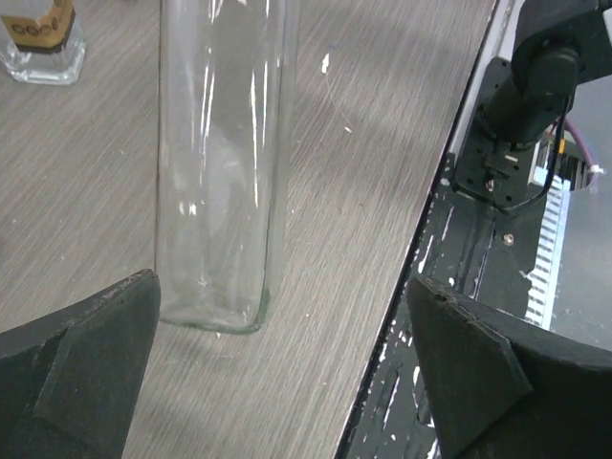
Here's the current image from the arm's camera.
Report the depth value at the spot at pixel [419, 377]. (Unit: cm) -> Around 32 cm
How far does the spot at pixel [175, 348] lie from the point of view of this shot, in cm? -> Around 30 cm
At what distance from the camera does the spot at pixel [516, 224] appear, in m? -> Around 0.40 m
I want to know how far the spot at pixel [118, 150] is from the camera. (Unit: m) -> Around 0.37 m
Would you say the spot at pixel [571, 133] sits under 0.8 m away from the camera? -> Yep
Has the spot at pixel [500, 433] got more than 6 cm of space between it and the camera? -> Yep
